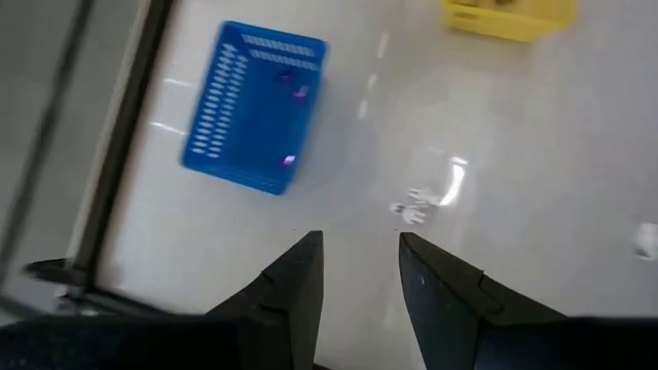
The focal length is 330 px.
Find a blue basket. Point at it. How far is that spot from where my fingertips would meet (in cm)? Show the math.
Where the fingertips would meet: at (362, 246), depth ≈ 11.0 cm
Blue basket: at (259, 94), depth ≈ 37.4 cm
Forward = object depth - fingertip depth = 37.4 - 11.0 = 26.4 cm
Right of the fingertips ≈ -9.2 cm
Down from the fingertips ≈ -12.5 cm
Total distance = √(forward² + right² + down²) = √(26.4² + (-9.2)² + (-12.5)²) = 30.6 cm
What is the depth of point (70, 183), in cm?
137.1
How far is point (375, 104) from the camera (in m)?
0.360
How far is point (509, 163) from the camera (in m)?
0.336
